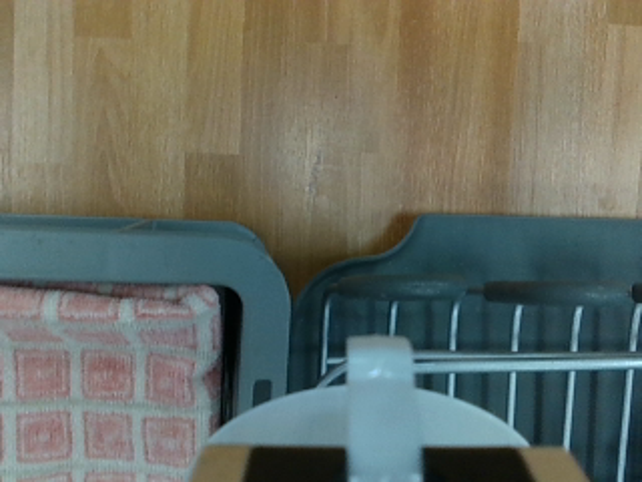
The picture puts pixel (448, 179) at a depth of 13.1 in.
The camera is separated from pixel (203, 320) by 7.8 in.
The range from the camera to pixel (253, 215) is 12.5 in.
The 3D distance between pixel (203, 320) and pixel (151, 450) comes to 2.2 in.
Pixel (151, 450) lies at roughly 8.5 in from the camera.
